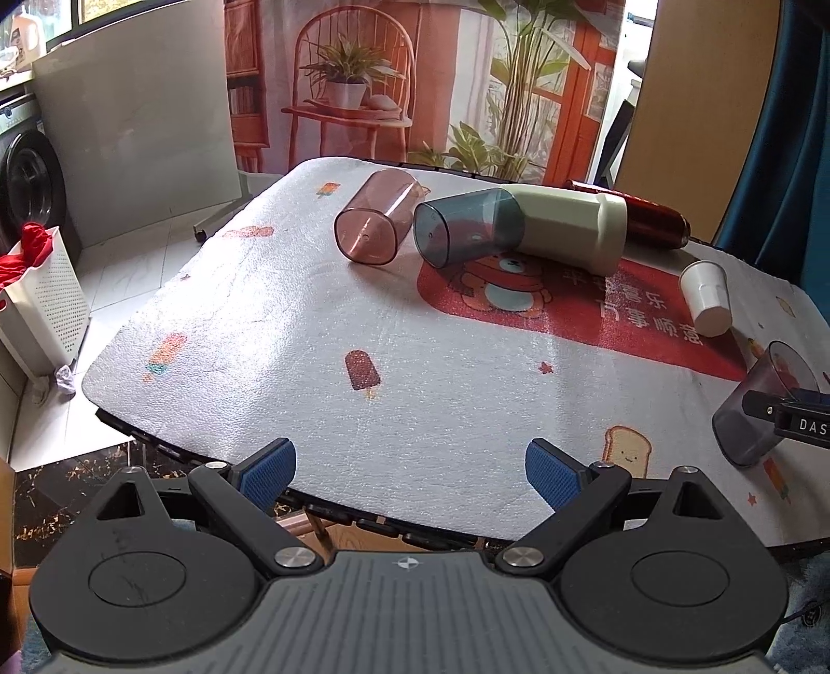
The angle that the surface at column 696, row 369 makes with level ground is 0°.
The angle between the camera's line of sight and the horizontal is 45°.
